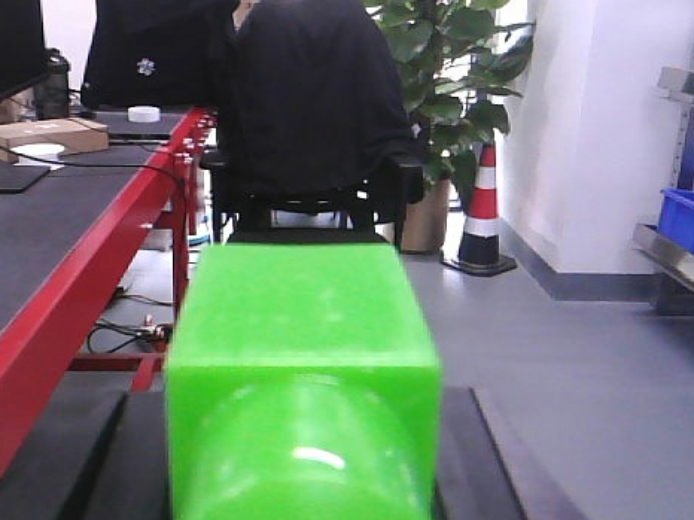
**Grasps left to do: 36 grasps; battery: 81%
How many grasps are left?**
There are 36 grasps left to do.

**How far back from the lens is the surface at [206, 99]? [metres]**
2.33

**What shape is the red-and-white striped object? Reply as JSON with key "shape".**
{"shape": "cone"}

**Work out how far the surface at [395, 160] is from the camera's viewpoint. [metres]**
2.23

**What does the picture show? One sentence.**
A bright green block is close to the camera in a workspace with a red-framed table, a chair draped with dark clothing, a leafy plant and a traffic cone.

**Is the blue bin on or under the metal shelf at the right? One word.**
On

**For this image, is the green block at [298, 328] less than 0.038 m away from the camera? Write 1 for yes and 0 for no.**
0

